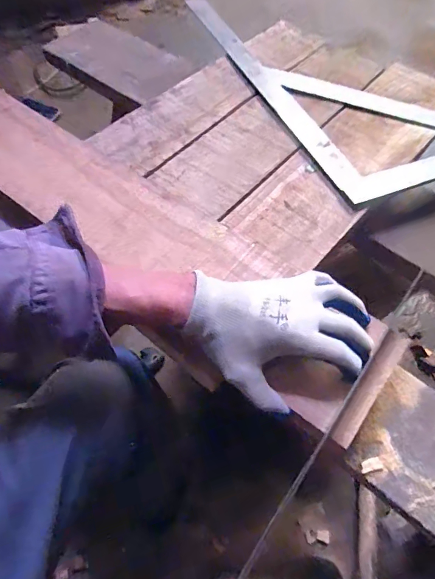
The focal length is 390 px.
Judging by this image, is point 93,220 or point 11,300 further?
point 93,220

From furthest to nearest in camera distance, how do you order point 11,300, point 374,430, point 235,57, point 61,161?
point 235,57 → point 61,161 → point 374,430 → point 11,300

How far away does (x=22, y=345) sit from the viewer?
32.4 cm

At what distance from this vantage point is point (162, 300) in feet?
1.143

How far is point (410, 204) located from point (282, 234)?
0.201 metres

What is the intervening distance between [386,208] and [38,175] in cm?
46.0

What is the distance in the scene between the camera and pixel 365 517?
781 mm

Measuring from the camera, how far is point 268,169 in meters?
0.571

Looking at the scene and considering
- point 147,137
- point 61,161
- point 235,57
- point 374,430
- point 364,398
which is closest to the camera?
point 364,398

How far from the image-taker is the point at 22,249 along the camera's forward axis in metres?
0.320

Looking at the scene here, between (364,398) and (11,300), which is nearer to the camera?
(11,300)

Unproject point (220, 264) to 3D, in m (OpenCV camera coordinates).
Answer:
(0.004, -0.028, 0.438)

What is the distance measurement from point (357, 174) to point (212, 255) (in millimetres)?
268

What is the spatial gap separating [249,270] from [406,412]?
0.231 metres

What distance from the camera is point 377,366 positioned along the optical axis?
0.372 m

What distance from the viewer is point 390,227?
21.26 inches

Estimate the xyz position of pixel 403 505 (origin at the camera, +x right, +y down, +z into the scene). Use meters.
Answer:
(0.182, 0.211, 0.372)

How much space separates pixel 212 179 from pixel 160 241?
6.21 inches

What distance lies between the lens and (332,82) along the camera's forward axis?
2.223 feet

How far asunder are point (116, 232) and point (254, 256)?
0.161m

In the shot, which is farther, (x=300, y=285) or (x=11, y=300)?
(x=300, y=285)

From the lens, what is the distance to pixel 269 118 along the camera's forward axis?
2.096ft

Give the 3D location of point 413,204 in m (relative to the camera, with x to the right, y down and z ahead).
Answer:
(0.278, -0.121, 0.561)
